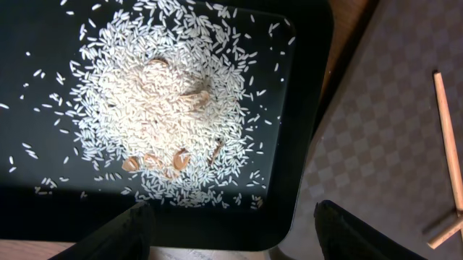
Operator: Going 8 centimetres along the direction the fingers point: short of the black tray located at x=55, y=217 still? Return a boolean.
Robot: False
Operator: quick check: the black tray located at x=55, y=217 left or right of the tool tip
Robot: Left.
